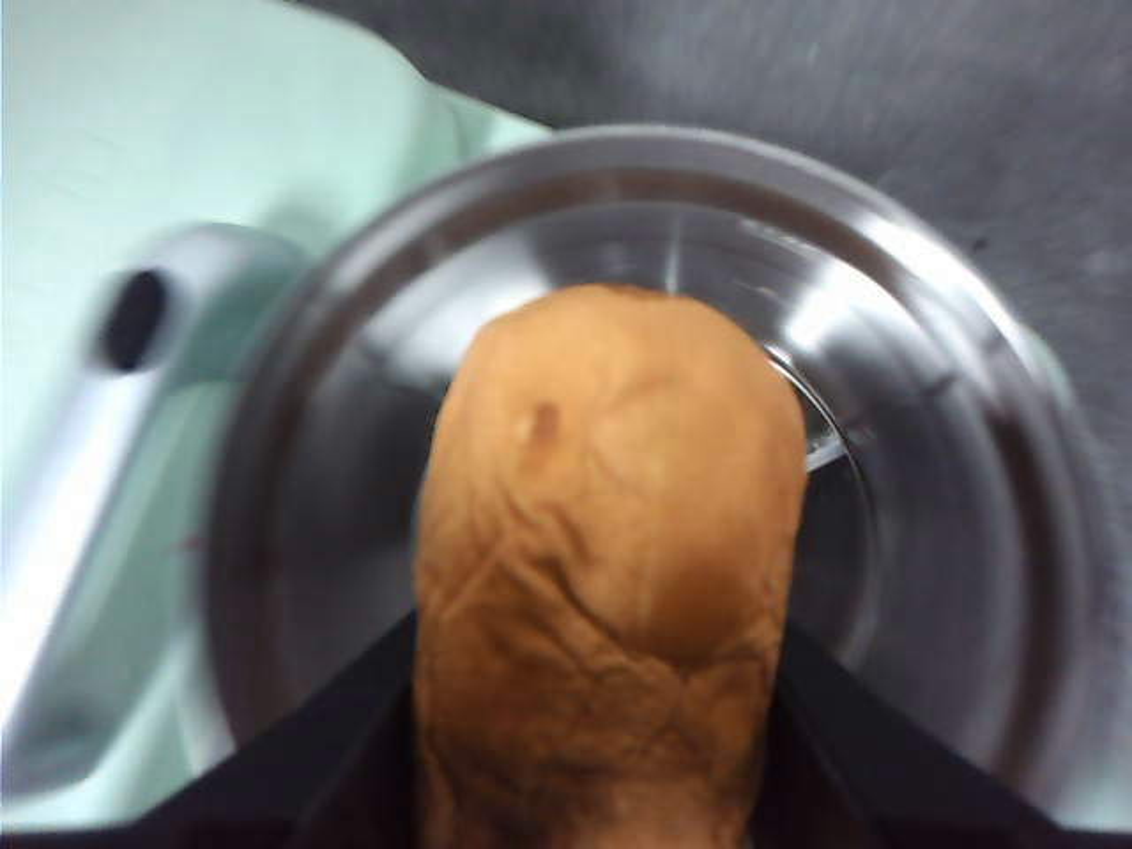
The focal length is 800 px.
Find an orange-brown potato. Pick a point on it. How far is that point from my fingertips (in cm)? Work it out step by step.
Where the fingertips would meet: at (586, 613), depth: about 12.3 cm
Orange-brown potato: at (611, 503), depth: about 7.8 cm
Forward = object depth - fingertip depth = 7.8 - 12.3 = -4.5 cm
Right of the fingertips: about 0.2 cm
Down from the fingertips: about -2.2 cm
Distance = sqrt(forward^2 + right^2 + down^2) = sqrt((-4.5)^2 + 0.2^2 + (-2.2)^2) = 5.0 cm
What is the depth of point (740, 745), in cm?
8.0
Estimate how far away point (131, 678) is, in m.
0.200
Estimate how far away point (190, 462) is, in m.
0.194
